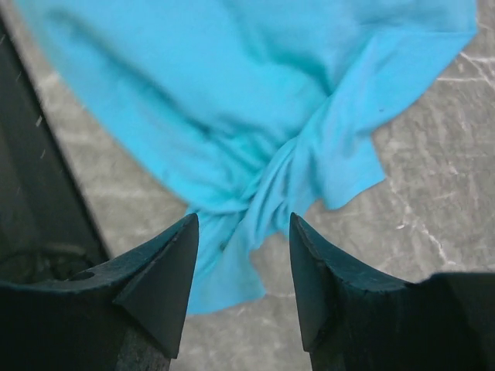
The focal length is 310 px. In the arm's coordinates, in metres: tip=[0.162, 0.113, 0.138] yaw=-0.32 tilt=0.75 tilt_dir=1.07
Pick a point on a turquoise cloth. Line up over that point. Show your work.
Turquoise cloth: at (250, 103)
Spot straight below the gripper: (226, 185)
Gap right in the picture ≈ 0.023 m
Gap up in the picture ≈ 0.071 m
Picture right, in the arm's axes = (cos(yaw), sin(yaw)) = (cos(-0.32), sin(-0.32)) = (0.949, -0.315)
Picture up, in the arm's axes = (-sin(yaw), cos(yaw)) = (0.315, 0.949)
Move = gap right · picture right + gap up · picture up = 0.023 · (0.949, -0.315) + 0.071 · (0.315, 0.949) = (0.044, 0.060) m
New position = tip + move = (0.162, 0.113) + (0.044, 0.060) = (0.206, 0.173) m
Distance to move = √(0.044² + 0.060²) = 0.074 m
Lined up before moving (within 0.02 m)? 0.074 ≥ 0.02, so no
